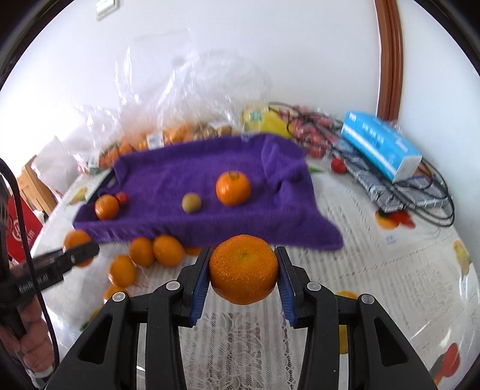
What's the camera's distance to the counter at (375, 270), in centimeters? approximately 15.4 centimeters
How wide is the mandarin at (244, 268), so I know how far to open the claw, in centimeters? approximately 3.9 centimeters
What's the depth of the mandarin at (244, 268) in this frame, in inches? approximately 3.6 inches
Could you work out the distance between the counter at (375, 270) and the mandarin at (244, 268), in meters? approximately 0.161 meters
